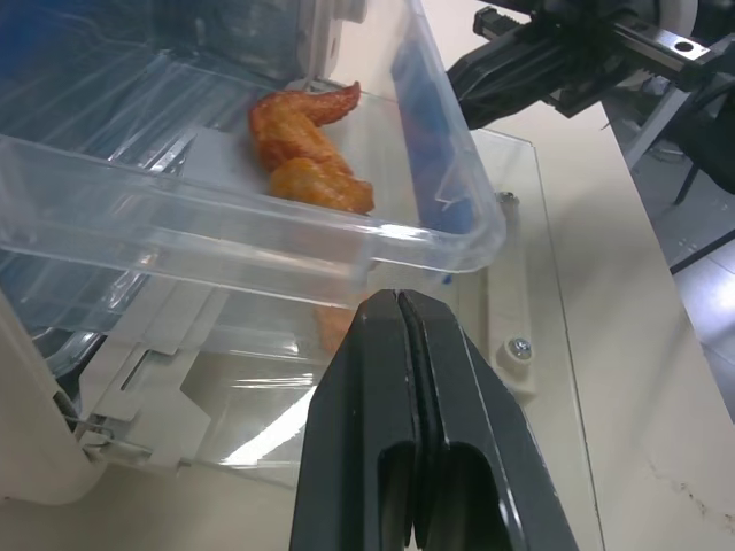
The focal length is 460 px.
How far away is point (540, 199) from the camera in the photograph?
29.4 centimetres

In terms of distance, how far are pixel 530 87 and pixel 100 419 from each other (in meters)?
0.20

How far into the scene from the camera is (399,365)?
2.59 inches

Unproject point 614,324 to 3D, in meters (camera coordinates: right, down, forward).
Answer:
(0.128, 0.024, 0.232)

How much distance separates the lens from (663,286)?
26.3 cm

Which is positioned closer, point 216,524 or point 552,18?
point 216,524

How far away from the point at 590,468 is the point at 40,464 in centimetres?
18.4

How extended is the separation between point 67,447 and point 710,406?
0.26 m

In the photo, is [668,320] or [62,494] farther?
[668,320]

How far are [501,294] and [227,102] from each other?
0.593ft

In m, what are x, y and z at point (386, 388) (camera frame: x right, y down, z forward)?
(0.003, 0.015, 0.062)

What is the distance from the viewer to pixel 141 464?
12.3 centimetres

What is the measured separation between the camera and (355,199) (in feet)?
0.63

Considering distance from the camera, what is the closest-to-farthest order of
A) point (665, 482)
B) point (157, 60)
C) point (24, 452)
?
point (24, 452) → point (665, 482) → point (157, 60)

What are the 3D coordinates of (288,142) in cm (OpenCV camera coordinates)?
(-3.6, -6.1, 20.4)

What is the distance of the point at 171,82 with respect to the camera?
25.1cm

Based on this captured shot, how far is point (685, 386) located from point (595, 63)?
0.16 metres

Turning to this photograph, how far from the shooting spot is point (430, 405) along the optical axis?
6.1cm

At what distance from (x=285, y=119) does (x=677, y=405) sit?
227 mm

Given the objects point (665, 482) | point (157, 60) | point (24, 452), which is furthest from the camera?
point (157, 60)

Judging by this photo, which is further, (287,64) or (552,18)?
(287,64)

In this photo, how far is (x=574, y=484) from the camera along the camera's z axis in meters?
0.17

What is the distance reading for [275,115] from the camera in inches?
8.43
